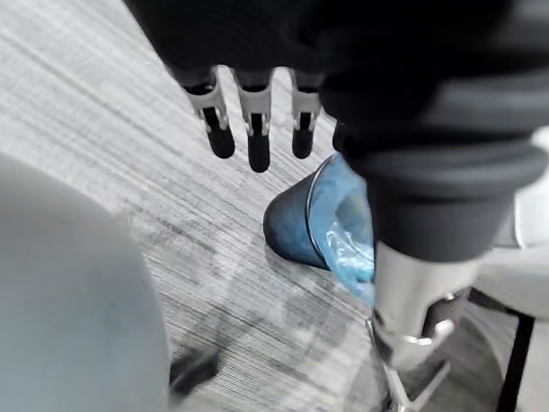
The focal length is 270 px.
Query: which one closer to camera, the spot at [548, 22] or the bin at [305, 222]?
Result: the spot at [548, 22]
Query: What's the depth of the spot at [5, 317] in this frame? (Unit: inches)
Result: 4.2 in
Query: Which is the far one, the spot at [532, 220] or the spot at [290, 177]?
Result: the spot at [290, 177]
